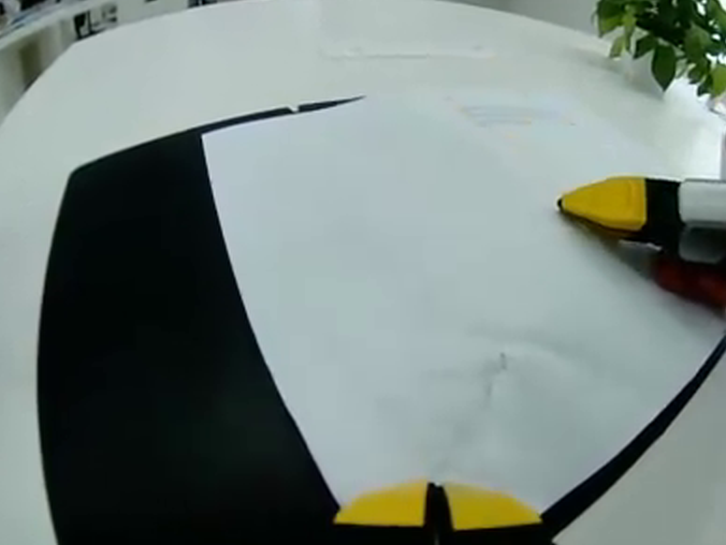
Measured from the camera, point 360,293 is 7 inches away.
From the lens, point 184,259 is about 7 inches away.
The distance separating point 184,259 and point 461,150 is roughly 7 inches.
In the comparison between point 461,150 and point 356,414, the closer to the camera is point 356,414.
